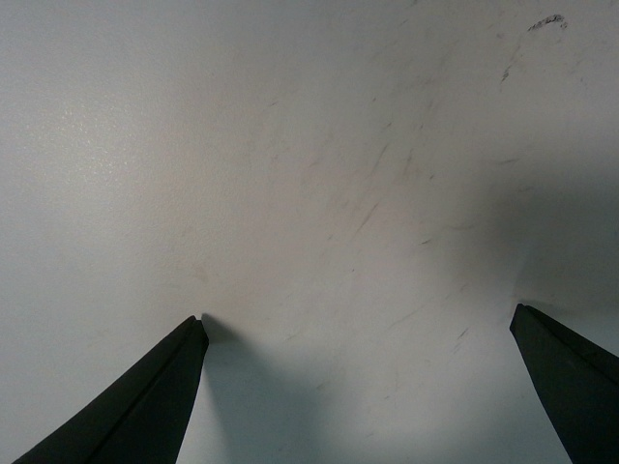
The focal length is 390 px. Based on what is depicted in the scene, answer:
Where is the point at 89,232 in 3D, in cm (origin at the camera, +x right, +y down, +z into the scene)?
(-5.4, -0.1, 9.4)

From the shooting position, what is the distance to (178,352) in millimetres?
82

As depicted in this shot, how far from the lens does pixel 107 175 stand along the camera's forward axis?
90 mm

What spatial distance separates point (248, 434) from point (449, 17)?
0.117m

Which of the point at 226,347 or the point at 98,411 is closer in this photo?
the point at 98,411

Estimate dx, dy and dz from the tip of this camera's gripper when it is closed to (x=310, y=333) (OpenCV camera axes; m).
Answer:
(-0.008, 0.003, 0.001)

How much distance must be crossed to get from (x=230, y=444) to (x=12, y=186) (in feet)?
0.285

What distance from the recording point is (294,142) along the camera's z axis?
9.0cm

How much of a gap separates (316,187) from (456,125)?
1.42 inches

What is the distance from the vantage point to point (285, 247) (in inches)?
3.75

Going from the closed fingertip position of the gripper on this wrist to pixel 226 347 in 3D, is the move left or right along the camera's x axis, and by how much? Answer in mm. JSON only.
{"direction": "left", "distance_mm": 30}

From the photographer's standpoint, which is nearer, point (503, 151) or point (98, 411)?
point (98, 411)

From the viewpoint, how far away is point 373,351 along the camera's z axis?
0.103 meters

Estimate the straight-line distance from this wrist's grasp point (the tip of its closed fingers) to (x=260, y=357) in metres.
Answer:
0.023

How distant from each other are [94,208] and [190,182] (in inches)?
0.96

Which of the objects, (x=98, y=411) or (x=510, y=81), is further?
(x=510, y=81)

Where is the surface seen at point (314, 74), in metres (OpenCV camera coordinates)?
(0.001, -0.037, 0.087)

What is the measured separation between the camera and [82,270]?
9.6cm

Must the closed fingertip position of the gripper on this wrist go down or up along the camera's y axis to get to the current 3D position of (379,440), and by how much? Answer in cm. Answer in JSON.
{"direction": "down", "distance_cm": 3.6}

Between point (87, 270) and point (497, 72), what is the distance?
0.110 meters

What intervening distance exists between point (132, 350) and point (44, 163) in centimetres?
5.1

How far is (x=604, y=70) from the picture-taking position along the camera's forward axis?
0.296 ft

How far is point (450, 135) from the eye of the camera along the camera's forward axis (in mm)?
91

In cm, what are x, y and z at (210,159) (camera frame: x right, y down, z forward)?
(-2.3, -1.8, 9.0)

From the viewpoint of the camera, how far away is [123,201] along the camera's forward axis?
92 millimetres
